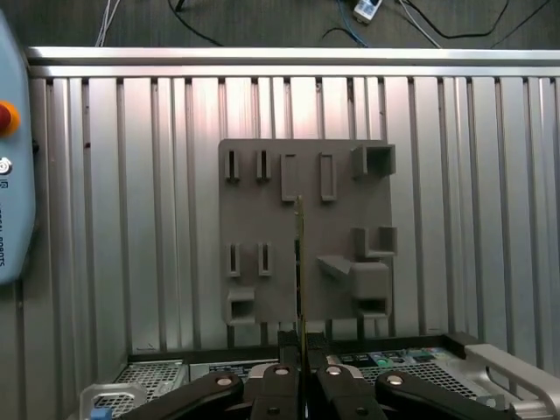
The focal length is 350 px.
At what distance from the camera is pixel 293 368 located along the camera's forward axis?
4.67 inches

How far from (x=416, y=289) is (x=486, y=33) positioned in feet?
4.615

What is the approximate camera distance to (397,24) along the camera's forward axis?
4.336 feet

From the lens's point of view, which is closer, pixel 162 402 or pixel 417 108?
pixel 162 402

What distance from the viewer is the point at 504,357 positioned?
343mm

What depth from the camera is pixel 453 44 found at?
1.353 m

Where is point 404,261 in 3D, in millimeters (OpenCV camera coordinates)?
(157, 57, 430)

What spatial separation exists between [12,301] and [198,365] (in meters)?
0.223

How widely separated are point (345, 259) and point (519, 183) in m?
0.258

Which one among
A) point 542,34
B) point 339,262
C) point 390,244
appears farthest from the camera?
point 542,34

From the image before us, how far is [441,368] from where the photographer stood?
357 mm

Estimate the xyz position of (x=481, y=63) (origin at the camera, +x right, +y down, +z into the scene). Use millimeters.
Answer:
(265, -198, 447)

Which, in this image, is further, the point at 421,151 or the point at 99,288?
the point at 421,151

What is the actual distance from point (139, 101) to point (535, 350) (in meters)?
0.588

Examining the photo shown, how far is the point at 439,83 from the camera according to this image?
0.448m

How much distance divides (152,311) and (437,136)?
1.348ft

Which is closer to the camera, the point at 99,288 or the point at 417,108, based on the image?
the point at 99,288

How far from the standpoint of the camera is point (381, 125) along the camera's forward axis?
0.438m

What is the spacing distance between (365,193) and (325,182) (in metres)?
0.054

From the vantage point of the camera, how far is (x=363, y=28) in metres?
1.307

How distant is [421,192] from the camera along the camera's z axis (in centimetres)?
43.5

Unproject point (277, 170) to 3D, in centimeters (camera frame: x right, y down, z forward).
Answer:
(-0.1, -5.3, 41.0)

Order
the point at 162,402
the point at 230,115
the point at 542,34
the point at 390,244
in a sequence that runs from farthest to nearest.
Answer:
the point at 542,34 > the point at 230,115 > the point at 390,244 > the point at 162,402
